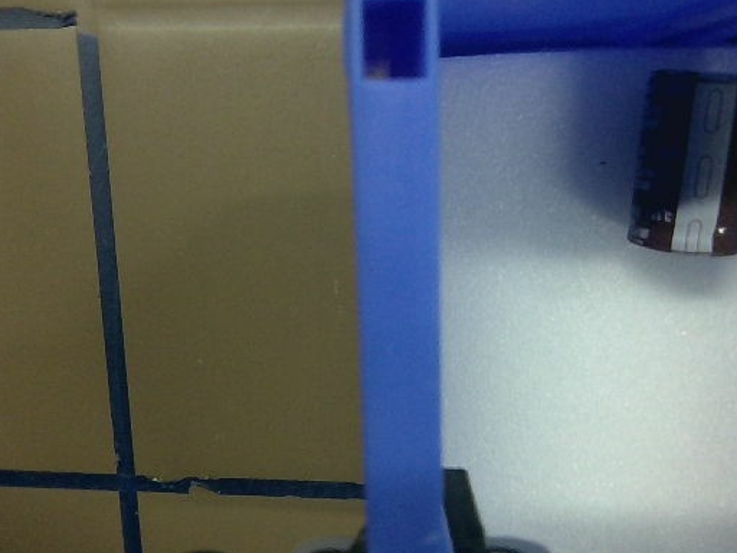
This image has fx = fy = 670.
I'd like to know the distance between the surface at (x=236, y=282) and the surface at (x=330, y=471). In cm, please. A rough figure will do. 11 centimeters
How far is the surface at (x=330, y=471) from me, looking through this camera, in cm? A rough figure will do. 35 centimeters
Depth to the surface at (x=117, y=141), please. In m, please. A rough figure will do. 0.32 meters
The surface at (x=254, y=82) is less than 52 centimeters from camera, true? yes
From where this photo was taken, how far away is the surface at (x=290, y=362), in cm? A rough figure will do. 34 centimeters
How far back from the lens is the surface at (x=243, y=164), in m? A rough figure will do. 0.32 meters
